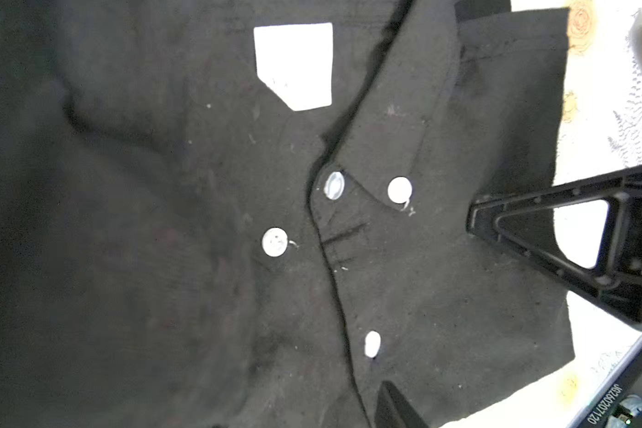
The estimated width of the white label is 32 mm.
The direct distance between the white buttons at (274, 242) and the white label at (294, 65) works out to 69 mm.
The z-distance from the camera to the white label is 126 mm.
